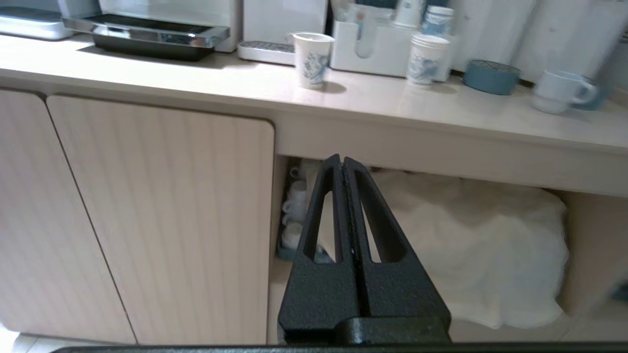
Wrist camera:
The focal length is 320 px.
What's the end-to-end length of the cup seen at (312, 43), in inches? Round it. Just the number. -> 4
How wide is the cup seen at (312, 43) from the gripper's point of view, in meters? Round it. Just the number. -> 0.06
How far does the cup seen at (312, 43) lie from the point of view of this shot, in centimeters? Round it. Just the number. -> 56
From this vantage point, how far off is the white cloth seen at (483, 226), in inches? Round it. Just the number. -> 32
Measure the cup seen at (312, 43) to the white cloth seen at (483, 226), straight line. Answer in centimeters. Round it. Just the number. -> 61
